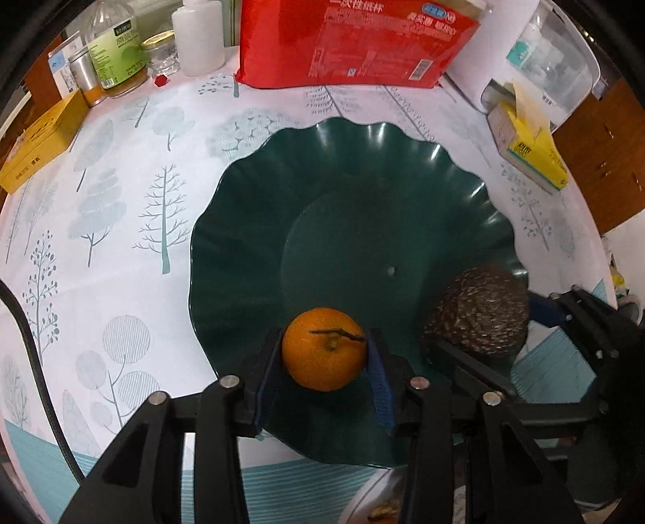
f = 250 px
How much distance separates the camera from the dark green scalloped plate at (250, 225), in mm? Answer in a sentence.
Along the camera's viewing axis, the dark green scalloped plate at (250, 225) is 144 mm out.
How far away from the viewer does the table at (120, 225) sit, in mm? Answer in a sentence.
From the lens, the table at (120, 225) is about 144 mm away.
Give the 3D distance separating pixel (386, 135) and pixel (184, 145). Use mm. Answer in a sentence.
The segment joining pixel (386, 135) and pixel (184, 145) has a length of 174 mm.
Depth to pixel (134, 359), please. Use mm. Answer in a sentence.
The image puts pixel (134, 359) at a depth of 120 mm.
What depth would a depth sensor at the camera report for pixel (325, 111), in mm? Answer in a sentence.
Pixel (325, 111) is at a depth of 208 mm.
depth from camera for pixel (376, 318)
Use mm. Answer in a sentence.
Judging by eye, pixel (376, 318) is 147 mm from the camera.
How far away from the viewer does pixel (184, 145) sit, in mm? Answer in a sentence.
From where the picture was taken, pixel (184, 145) is about 174 mm away.
